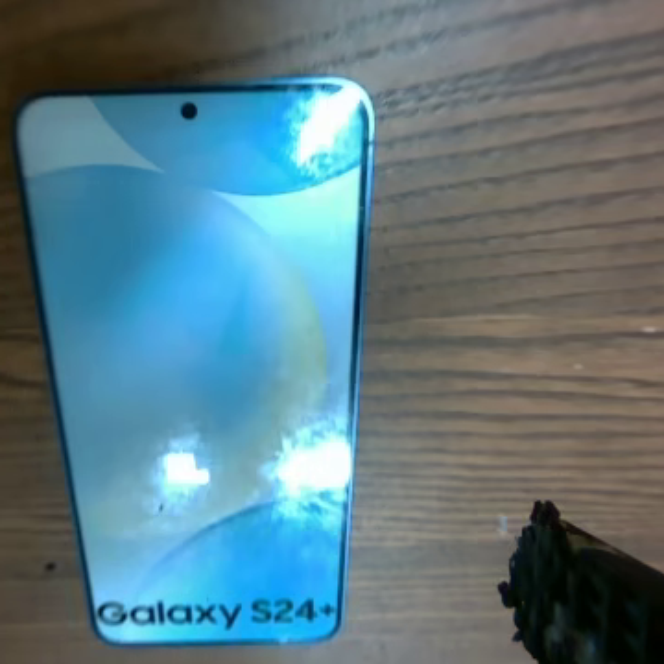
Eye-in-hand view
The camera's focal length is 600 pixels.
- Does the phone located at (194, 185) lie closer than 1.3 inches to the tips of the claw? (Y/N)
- N
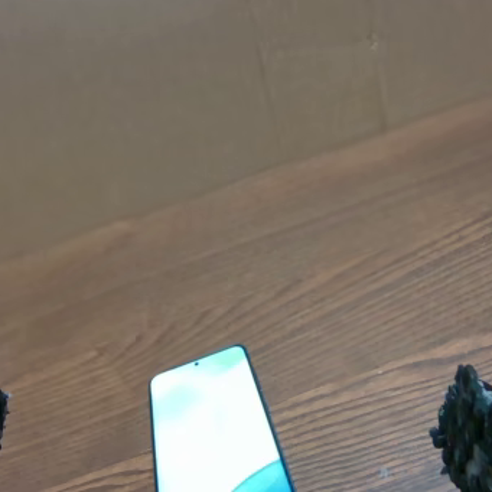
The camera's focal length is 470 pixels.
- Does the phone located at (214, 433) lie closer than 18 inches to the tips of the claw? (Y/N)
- Y
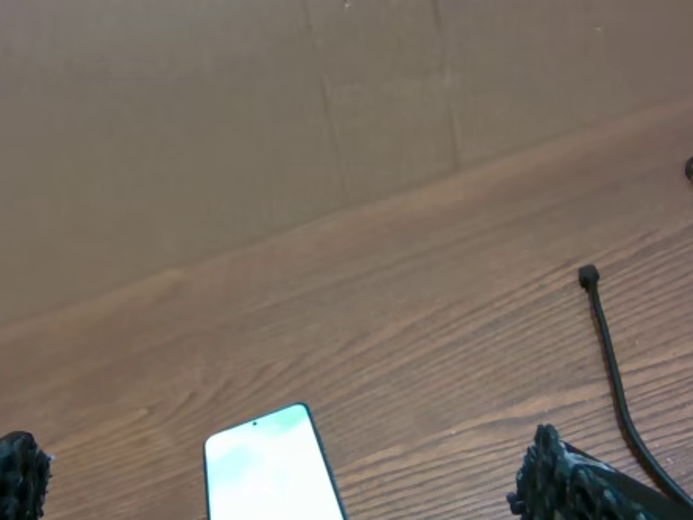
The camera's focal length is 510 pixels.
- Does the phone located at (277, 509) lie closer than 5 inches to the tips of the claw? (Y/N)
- N
